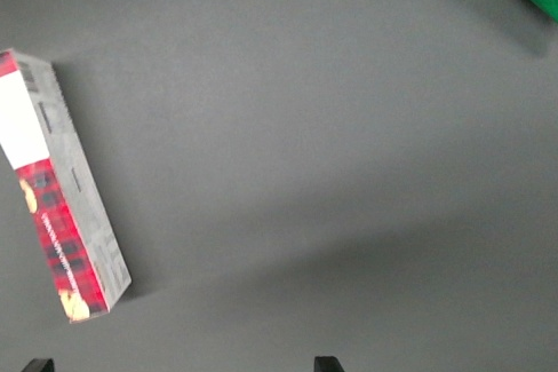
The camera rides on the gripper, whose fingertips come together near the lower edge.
Relative to the jaws, the side-to-side position of the red cookie box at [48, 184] is thirteen centimetres to the left.
Seen from the wrist camera, the red cookie box sits off the gripper axis vertically, at four centimetres up.
Only counting the approach direction, the red cookie box is forward of the fingertip plane by twenty-two centimetres.
